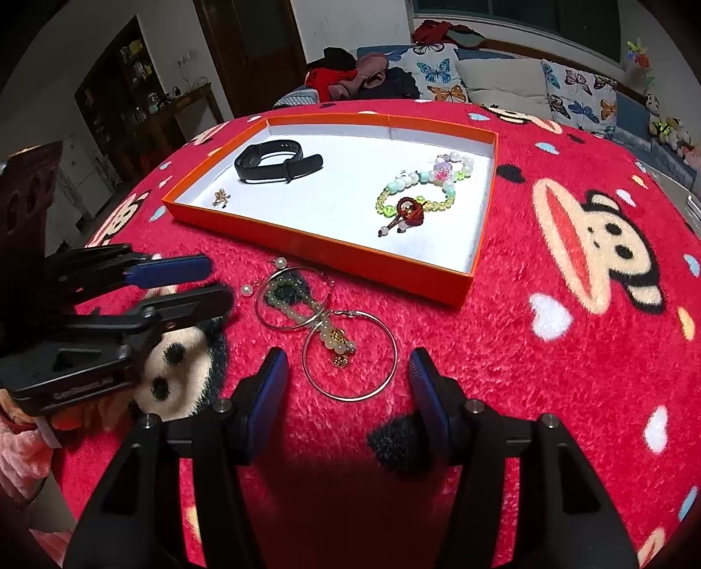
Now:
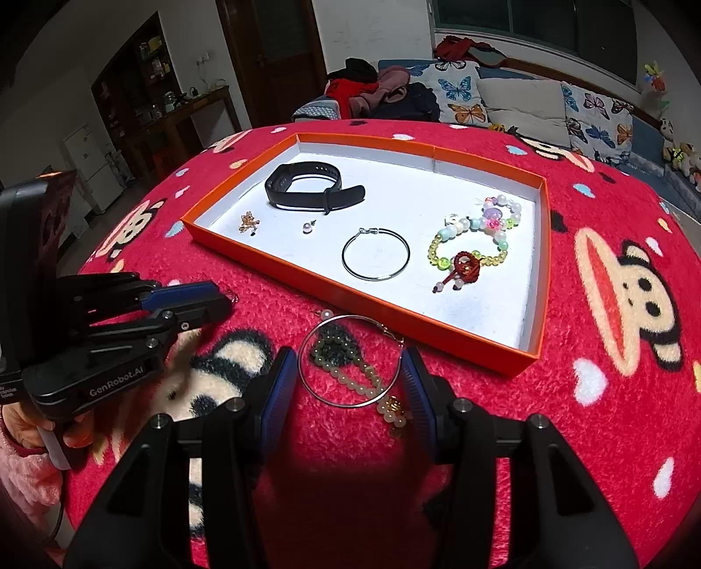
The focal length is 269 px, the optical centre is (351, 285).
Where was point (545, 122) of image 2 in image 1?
[526, 100]
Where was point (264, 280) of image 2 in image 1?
[232, 242]
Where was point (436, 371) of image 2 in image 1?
[379, 305]
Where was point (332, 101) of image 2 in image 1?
[311, 90]
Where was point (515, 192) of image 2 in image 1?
[470, 150]
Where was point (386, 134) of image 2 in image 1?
[352, 112]
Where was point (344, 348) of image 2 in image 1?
[294, 288]
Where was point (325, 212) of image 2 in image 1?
[287, 181]
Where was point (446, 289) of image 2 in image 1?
[390, 233]
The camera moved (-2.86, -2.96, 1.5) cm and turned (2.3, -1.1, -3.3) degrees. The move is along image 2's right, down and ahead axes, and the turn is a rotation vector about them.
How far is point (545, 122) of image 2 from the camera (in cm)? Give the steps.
Match in image 1: (526, 100)
Lens distortion: too large to triangulate
Depth ≈ 104.8 cm
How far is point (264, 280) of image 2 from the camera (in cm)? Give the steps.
Match in image 1: (232, 242)
Lens distortion: too large to triangulate
Depth ≈ 19.4 cm
